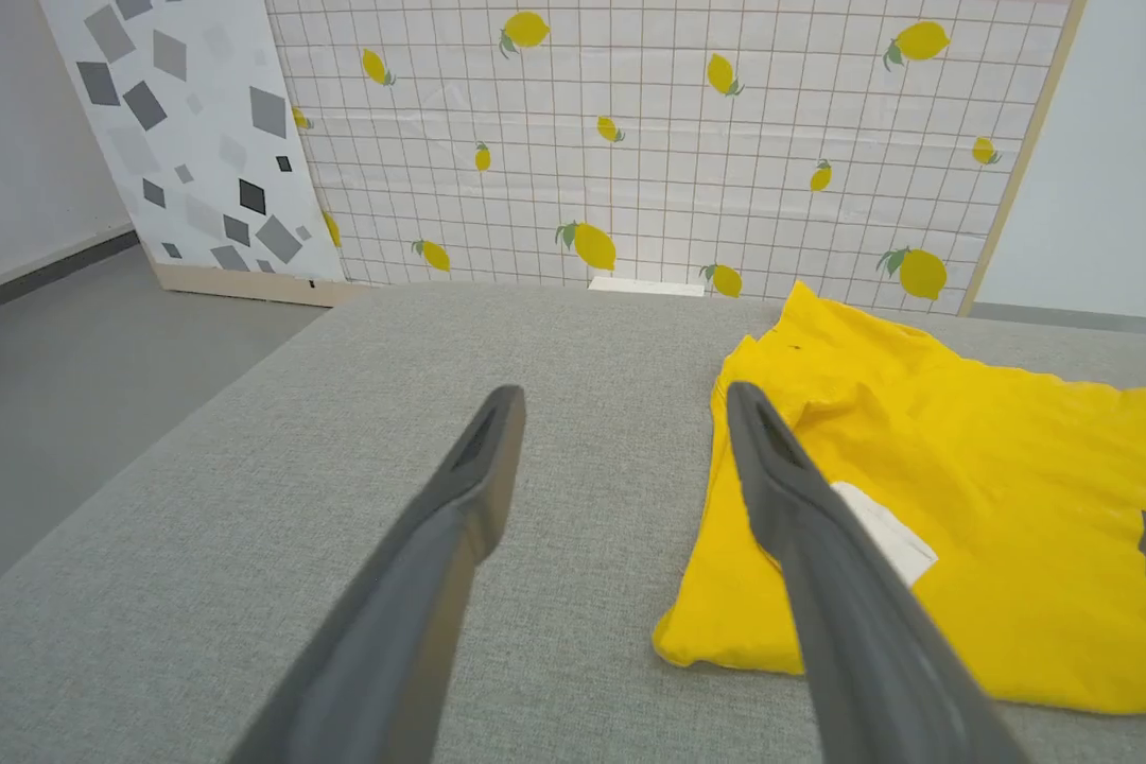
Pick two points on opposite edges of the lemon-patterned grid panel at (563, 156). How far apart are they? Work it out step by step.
Actual size ≈ 124.6 cm
Edges: (310, 156), (1021, 156)
Size in pixels = 1021 - 310 = 711 px
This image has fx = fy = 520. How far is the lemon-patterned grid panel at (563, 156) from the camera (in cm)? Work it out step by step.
Depth = focal length · actual size / size in pixels = 520 · 124.6 / 711 = 91.1 cm
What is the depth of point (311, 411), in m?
0.345
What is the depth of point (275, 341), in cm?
110.7
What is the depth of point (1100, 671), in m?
0.190
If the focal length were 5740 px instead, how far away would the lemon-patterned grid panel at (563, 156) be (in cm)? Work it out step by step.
Depth = focal length · actual size / size in pixels = 5740 · 124.6 / 711 = 1005.9 cm
